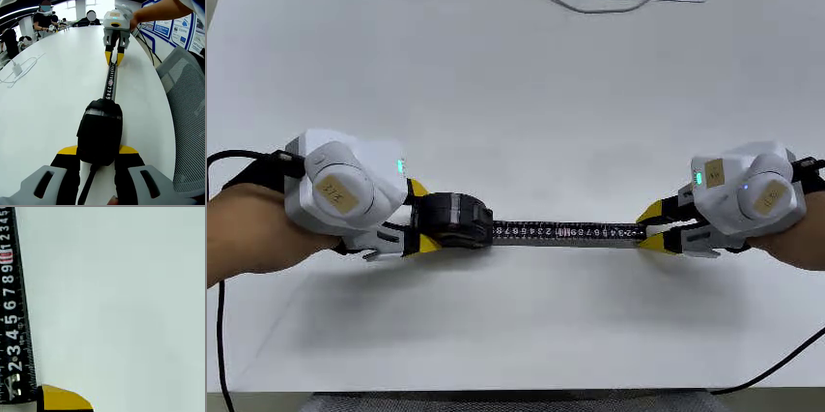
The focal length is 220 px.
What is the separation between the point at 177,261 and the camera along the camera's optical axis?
8.45 inches

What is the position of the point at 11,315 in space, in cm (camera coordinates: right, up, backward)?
(-5.6, -0.5, -13.0)

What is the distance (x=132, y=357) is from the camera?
0.16 meters

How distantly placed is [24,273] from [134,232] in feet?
0.39

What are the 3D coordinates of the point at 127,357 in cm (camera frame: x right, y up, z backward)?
(2.0, -3.4, -15.8)

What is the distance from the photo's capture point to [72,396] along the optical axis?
9.7 cm

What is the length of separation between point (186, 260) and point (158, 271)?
4.6 centimetres

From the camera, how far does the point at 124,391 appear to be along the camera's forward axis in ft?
0.49

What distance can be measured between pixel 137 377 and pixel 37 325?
8.1 cm

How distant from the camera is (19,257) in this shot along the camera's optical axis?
14.9 cm

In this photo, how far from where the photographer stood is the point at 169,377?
16.4 centimetres

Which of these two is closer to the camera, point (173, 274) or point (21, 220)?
point (21, 220)

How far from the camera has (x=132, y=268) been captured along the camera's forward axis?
0.628 feet

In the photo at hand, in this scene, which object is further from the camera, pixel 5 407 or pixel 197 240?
pixel 197 240

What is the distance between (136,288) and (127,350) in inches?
2.05

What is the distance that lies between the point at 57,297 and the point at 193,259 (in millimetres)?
157

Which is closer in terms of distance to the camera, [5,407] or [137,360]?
[5,407]

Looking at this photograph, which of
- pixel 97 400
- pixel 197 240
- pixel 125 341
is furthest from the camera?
pixel 197 240

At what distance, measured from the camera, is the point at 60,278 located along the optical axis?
0.542ft

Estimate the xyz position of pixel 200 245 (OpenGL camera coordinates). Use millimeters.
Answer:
(122, 67, -240)

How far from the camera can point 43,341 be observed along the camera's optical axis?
14.3 centimetres

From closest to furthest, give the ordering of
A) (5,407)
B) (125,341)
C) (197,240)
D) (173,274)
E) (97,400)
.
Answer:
1. (5,407)
2. (97,400)
3. (125,341)
4. (173,274)
5. (197,240)

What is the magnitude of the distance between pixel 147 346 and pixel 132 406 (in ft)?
0.15
